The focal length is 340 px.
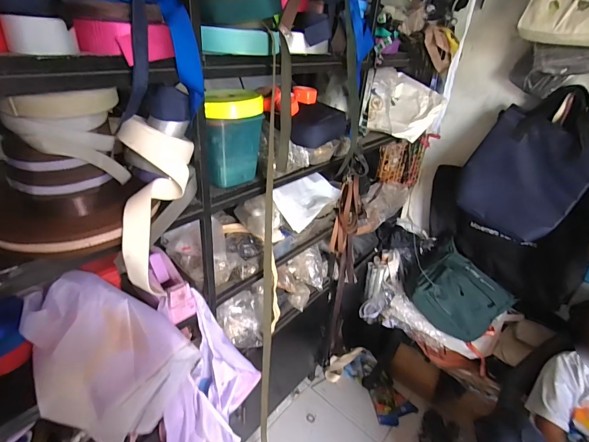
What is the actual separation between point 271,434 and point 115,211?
1.332 metres

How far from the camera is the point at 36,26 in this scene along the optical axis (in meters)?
0.397

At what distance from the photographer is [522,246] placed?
1.262 m

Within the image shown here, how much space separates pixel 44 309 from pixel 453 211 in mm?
1438

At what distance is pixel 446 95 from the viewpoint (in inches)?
45.52

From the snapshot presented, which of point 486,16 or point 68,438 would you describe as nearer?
point 68,438

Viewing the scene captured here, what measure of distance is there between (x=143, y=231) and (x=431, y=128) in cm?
109.6

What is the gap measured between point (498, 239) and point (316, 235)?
0.774 meters

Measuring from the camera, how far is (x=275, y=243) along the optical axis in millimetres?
945

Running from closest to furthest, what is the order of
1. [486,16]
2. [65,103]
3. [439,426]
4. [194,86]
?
[65,103], [194,86], [486,16], [439,426]

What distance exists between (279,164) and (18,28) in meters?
0.466

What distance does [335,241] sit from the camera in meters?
1.185

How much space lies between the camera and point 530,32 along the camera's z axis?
97.4 cm

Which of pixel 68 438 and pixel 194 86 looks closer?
pixel 194 86

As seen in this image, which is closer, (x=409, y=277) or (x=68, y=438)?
(x=68, y=438)

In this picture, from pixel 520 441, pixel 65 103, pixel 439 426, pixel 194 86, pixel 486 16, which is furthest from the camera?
pixel 439 426

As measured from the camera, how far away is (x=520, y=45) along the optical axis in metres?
1.090

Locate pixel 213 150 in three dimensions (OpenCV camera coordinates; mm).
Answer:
(-166, -144, 683)

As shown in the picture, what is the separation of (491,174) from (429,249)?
0.441 metres

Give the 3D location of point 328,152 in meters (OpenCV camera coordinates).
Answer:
(0.092, -0.189, 0.917)

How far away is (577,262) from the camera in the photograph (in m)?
1.112

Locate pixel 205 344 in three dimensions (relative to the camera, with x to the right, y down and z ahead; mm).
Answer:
(-228, 315, 859)

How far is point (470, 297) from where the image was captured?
1340 mm
